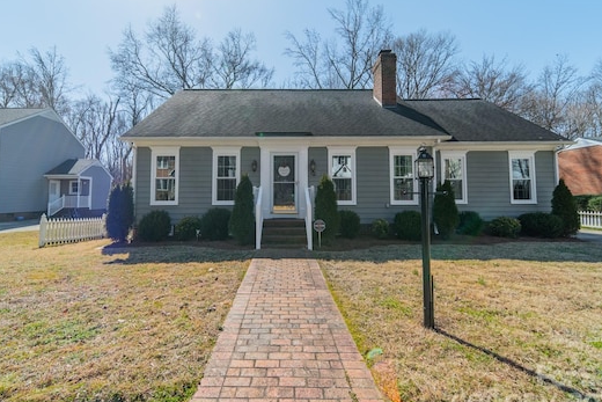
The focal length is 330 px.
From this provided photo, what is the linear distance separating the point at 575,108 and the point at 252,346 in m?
37.8

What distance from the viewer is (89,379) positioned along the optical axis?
268 cm

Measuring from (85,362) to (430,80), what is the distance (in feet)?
94.1

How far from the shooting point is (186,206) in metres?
10.8

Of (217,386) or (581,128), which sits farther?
(581,128)

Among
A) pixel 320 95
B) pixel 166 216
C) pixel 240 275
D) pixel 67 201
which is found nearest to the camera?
pixel 240 275

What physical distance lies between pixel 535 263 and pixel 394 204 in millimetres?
4337

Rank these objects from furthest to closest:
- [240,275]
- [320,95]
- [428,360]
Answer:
[320,95]
[240,275]
[428,360]

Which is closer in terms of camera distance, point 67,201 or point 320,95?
point 320,95

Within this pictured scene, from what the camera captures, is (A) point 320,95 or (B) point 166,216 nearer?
(B) point 166,216

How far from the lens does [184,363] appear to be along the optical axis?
9.70 ft

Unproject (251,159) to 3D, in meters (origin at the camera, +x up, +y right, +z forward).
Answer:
(1.43, -1.68, 10.92)

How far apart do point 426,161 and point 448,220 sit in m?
6.91

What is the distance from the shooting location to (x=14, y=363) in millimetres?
2922

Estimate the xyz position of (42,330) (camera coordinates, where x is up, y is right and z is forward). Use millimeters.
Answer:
(-1463, -2938, 3640)

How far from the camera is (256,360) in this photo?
3.05m

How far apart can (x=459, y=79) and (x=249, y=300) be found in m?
28.1

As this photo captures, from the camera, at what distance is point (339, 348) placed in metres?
3.34

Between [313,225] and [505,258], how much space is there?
15.5 ft

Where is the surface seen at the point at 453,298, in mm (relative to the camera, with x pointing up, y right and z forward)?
(-1416, 2230, 4995)

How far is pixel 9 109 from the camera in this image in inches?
861

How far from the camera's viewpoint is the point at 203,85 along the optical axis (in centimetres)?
2677

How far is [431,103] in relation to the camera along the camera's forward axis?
14.4 m
